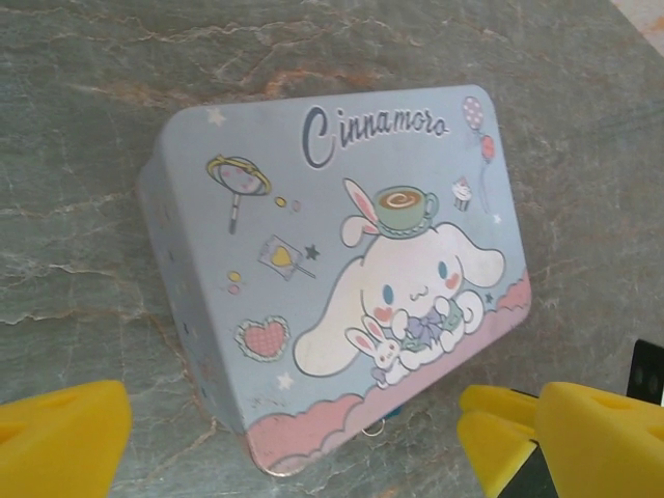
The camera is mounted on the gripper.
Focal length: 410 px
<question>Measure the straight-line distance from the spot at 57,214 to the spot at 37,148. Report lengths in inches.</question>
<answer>~1.1 inches</answer>
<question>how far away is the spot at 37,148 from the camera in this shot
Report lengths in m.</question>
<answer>Estimated at 0.168 metres.</answer>
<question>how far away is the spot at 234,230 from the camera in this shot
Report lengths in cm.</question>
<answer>It's 13.4 centimetres away.</answer>
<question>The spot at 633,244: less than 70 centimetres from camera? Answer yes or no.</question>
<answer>yes</answer>
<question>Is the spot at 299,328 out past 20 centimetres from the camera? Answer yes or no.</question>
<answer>no</answer>
